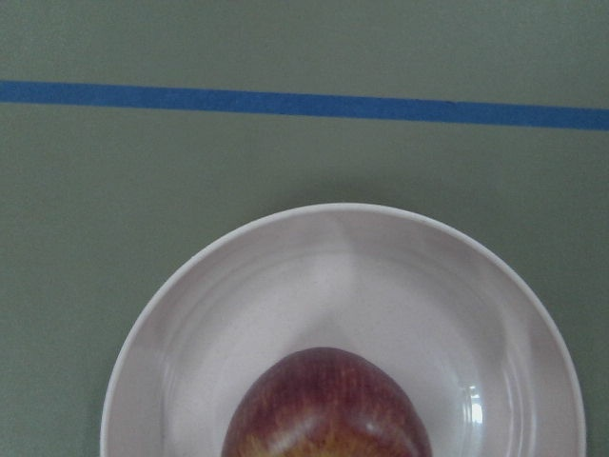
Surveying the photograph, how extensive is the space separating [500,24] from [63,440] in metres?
0.28

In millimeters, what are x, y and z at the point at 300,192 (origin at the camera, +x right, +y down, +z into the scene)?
(-2, -17, 204)

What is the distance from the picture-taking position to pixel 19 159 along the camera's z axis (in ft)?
0.67

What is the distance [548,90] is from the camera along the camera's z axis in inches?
8.01

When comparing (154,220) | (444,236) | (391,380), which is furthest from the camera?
(154,220)

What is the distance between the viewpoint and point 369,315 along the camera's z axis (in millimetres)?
200

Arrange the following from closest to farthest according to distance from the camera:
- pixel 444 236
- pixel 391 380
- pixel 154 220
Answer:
pixel 391 380, pixel 444 236, pixel 154 220

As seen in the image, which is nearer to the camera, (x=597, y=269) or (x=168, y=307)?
(x=168, y=307)

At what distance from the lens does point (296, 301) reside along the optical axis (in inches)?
7.84

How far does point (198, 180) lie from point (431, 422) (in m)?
0.15

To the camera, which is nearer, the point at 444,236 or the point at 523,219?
the point at 444,236

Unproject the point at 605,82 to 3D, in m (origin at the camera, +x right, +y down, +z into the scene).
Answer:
(0.140, -0.069, 0.204)

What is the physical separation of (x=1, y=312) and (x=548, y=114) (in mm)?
270

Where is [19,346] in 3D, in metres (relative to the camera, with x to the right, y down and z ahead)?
(-0.133, 0.054, 0.205)

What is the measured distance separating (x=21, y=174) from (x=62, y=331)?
0.246 ft

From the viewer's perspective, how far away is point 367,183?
0.20m

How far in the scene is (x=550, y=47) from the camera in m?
0.20

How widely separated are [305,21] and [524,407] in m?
0.20

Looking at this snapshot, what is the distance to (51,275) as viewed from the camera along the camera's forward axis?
0.20 meters

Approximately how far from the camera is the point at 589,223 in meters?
0.20

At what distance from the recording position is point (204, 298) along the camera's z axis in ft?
0.63

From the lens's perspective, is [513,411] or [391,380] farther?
[513,411]

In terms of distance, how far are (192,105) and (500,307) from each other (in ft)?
0.54
